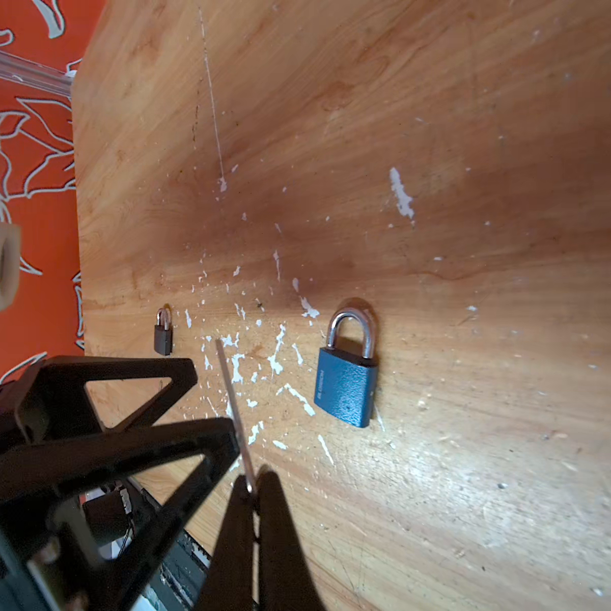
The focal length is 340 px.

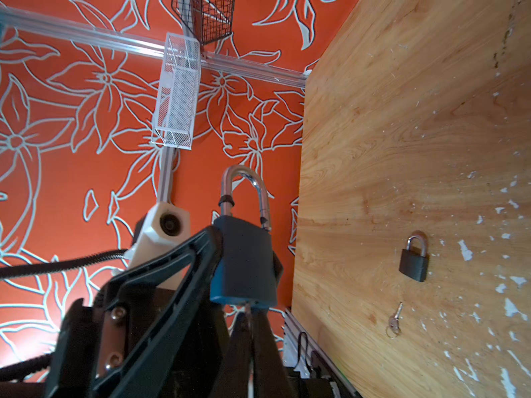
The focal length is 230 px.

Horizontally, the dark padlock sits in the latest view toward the right.
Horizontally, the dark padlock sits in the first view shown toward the left.
